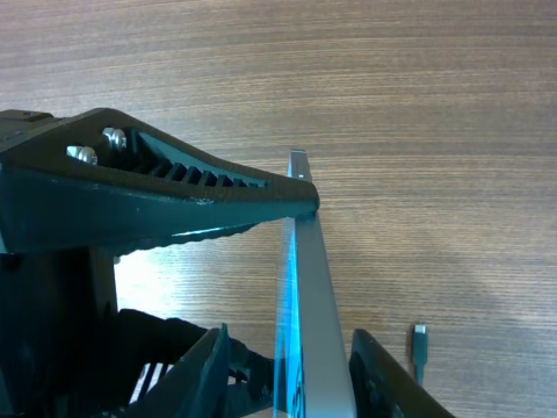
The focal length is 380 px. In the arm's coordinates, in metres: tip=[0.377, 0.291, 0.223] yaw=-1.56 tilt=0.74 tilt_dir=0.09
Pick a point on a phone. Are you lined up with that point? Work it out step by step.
Phone: pixel (310, 314)
Going straight down, the gripper lands at: (311, 333)
Gap right in the picture ~ 0.007 m
Gap up in the picture ~ 0.007 m
Picture right, in the arm's axes = (cos(yaw), sin(yaw)) = (cos(-1.56), sin(-1.56)) = (0.011, -1.000)
Picture up, in the arm's axes = (-sin(yaw), cos(yaw)) = (1.000, 0.011)
Move = gap right * picture right + gap up * picture up = 0.007 * (0.011, -1.000) + 0.007 * (1.000, 0.011) = (0.007, -0.007) m
Goal = tip + move = (0.377, 0.291) + (0.007, -0.007) = (0.384, 0.284) m
Distance to move = sqrt(0.007**2 + (-0.007)**2) = 0.010 m
Lined up (within 0.02 m)? 0.010 < 0.02, so yes
